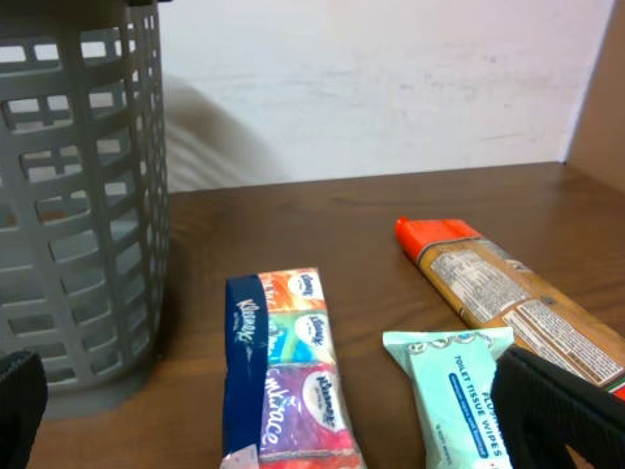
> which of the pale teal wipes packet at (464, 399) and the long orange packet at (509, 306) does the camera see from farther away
long orange packet
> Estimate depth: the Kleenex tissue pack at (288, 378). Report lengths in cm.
23.6
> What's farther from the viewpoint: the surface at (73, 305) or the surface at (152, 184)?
surface at (152, 184)
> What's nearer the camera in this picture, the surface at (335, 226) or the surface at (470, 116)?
surface at (335, 226)
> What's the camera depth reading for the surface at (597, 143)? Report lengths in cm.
65.5
